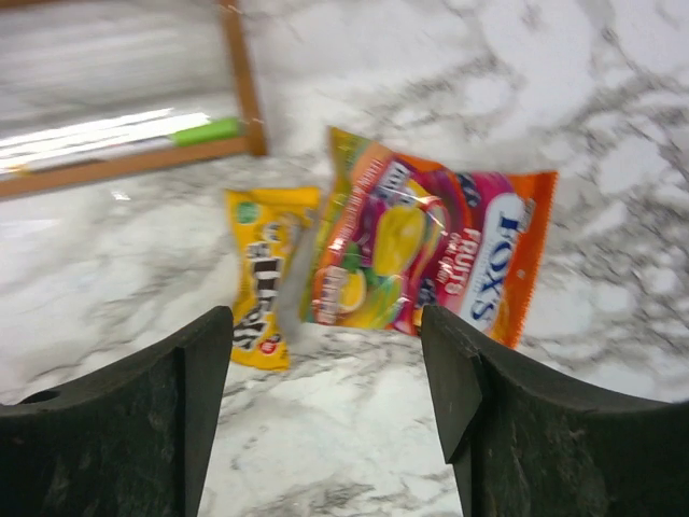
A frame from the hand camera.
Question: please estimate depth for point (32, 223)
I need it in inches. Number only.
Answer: 10.9

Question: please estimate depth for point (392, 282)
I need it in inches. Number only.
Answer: 11.2

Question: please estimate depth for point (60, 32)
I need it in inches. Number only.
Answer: 10.3

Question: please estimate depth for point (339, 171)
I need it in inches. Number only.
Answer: 10.7

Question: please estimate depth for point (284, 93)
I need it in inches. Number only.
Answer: 11.1

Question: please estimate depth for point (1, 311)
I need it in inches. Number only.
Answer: 11.1

